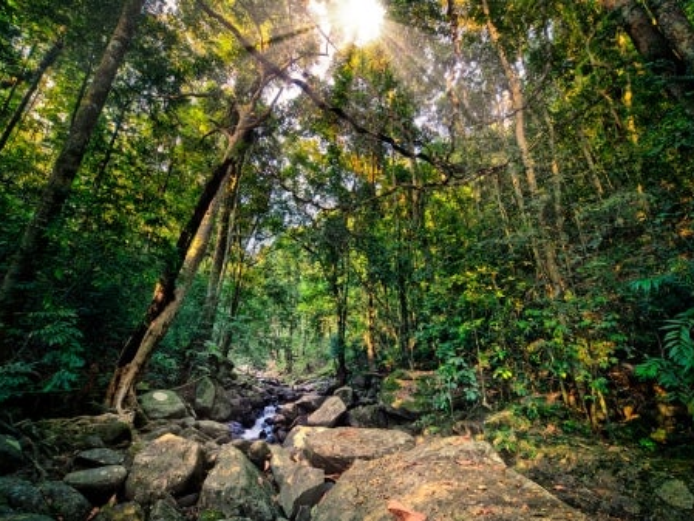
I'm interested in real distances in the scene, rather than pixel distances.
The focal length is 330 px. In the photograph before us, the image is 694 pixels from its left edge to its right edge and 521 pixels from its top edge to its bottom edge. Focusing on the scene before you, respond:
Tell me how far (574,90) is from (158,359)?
11.5m

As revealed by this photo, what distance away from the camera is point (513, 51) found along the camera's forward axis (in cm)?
726

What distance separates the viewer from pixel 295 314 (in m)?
18.9

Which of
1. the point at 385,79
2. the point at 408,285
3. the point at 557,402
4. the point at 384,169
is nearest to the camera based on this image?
the point at 557,402

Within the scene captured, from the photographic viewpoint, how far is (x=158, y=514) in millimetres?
3699

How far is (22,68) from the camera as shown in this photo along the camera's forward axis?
22.8 feet

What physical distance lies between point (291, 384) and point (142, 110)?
1637cm

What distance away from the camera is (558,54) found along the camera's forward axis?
704 centimetres

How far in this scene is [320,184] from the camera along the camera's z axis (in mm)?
12567

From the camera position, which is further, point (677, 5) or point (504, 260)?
point (504, 260)

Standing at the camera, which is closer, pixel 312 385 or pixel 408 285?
pixel 408 285

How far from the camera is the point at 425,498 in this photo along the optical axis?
3.08 m

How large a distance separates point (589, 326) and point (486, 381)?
2.80 meters

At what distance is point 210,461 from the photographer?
5194 mm

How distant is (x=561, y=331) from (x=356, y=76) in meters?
9.51

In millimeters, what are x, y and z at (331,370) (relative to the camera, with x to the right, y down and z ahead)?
(-764, 5943, 18202)

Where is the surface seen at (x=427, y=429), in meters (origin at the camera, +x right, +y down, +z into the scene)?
(1.55, 3.20, 6.31)

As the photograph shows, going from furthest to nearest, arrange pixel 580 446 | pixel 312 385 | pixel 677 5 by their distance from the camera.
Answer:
pixel 312 385, pixel 580 446, pixel 677 5

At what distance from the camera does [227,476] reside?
4502 mm

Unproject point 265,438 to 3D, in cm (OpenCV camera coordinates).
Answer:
(-221, 488, 929)

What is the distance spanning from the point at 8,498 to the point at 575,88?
10309 mm

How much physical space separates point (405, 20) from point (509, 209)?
17.4ft

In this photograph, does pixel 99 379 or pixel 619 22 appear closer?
pixel 619 22
